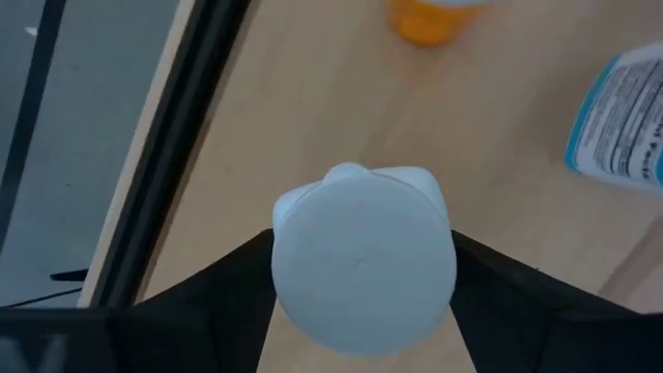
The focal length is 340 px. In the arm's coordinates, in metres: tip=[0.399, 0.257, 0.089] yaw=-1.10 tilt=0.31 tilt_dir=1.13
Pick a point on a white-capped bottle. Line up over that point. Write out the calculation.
White-capped bottle: pixel (362, 258)
Spot straight below the gripper: (364, 248)
Gap right in the image ~ 0.004 m
Gap up in the image ~ 0.008 m (measured parallel to the ground, though from here the point appears below the landing spot)
Image right, in the arm's axes = (cos(yaw), sin(yaw)) = (cos(-1.10), sin(-1.10)) = (0.454, -0.891)
Image up, in the arm's axes = (-sin(yaw), cos(yaw)) = (0.891, 0.454)
Move = gap right * image right + gap up * image up = 0.004 * (0.454, -0.891) + 0.008 * (0.891, 0.454) = (0.009, 0.000) m
Goal = tip + move = (0.399, 0.257) + (0.009, 0.000) = (0.408, 0.257) m
Length of the move = sqrt(0.009**2 + 0.000**2) = 0.009 m
Lined up already (within 0.02 m)? 0.009 < 0.02, so yes
